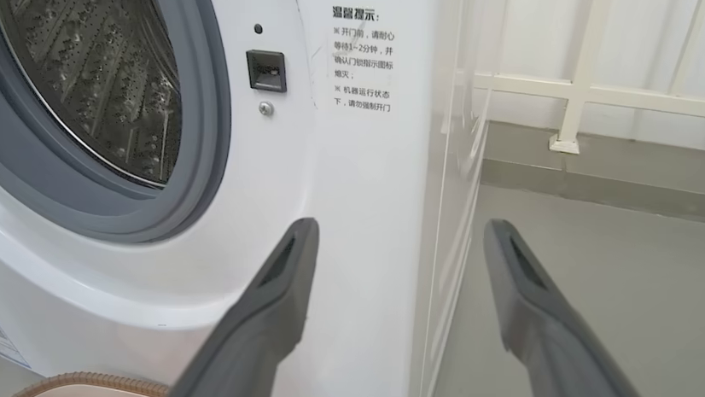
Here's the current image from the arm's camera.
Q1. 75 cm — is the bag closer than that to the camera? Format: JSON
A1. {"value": null}

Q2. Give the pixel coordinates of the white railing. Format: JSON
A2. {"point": [610, 95]}

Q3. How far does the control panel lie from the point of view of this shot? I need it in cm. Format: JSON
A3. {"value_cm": null}

